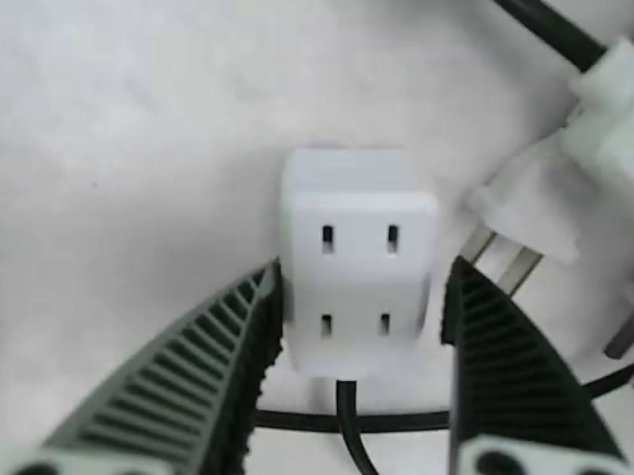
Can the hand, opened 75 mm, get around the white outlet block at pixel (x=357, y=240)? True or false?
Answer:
true
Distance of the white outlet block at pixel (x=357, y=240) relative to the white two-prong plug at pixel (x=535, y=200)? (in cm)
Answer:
4 cm
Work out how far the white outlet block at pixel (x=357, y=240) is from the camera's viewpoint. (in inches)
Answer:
4 in
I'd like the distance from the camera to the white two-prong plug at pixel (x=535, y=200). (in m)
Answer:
0.12 m
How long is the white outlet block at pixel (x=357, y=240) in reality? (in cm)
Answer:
5 cm
